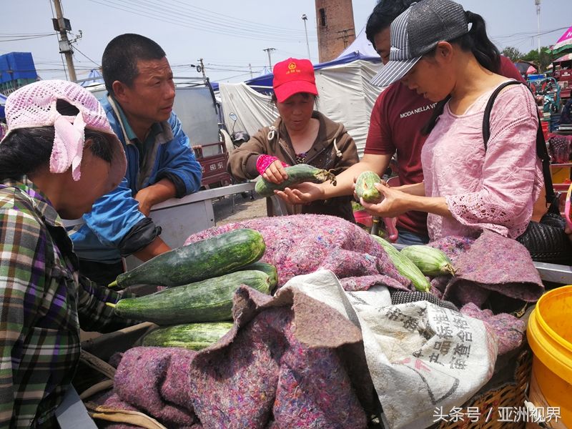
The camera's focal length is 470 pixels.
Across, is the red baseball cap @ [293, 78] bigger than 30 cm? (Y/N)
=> N
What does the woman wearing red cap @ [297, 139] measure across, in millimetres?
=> Around 492 mm across.
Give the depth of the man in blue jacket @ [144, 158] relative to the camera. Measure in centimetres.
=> It's roughly 178.4 cm from the lens.
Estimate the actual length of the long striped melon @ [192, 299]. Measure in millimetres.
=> I'd guess 360 mm.
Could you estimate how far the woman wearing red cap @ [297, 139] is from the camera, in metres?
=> About 2.015 m from the camera.
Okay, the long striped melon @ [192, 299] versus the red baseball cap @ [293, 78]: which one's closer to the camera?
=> The long striped melon, it seems.
